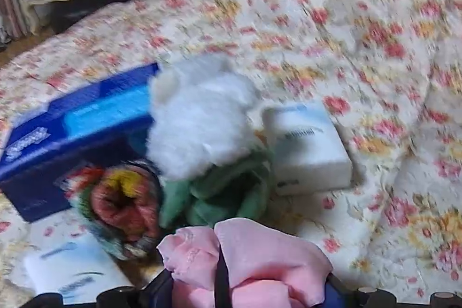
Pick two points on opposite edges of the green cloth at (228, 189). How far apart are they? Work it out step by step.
True size ≈ 5.9 cm
Edge pixels: (163, 201), (269, 182)
Size in the image = sqrt((269 - 163)^2 + (201 - 182)^2) = 108 px
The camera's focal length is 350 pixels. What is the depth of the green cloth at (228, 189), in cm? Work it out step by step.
Distance = focal length * true size / size in the image = 350 * 5.9 / 108 = 19.1 cm
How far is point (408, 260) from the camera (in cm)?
18.8
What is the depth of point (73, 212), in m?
0.250
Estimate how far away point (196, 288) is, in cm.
12.3
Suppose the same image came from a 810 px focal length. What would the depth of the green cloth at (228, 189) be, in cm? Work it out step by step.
Distance = focal length * true size / size in the image = 810 * 5.9 / 108 = 44.2 cm
